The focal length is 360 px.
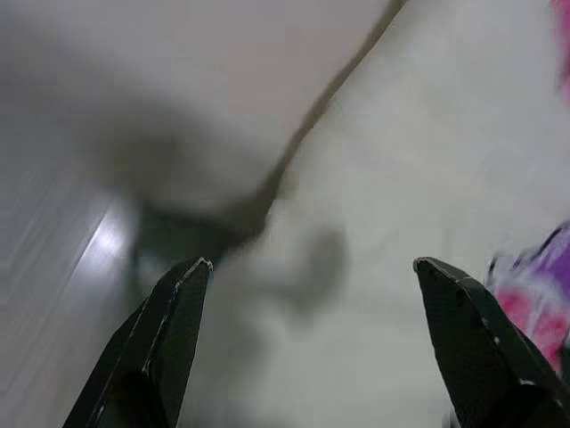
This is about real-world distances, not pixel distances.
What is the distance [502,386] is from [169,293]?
0.072 metres

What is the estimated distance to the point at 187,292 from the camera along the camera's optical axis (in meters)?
0.089

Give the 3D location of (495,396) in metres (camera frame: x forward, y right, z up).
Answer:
(0.072, 0.042, -0.037)

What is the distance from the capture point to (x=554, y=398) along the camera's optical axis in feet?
0.209

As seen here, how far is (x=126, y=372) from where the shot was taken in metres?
0.065

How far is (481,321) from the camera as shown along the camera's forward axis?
77mm

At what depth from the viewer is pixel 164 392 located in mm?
73

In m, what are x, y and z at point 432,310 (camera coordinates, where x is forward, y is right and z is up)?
(0.102, 0.041, -0.028)

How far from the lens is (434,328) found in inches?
3.96

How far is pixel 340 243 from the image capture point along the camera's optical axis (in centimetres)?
16.3

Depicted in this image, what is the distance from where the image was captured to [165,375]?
7.4 centimetres

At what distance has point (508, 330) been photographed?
7.4cm

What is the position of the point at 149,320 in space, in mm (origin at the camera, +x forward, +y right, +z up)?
(76, -29, -23)
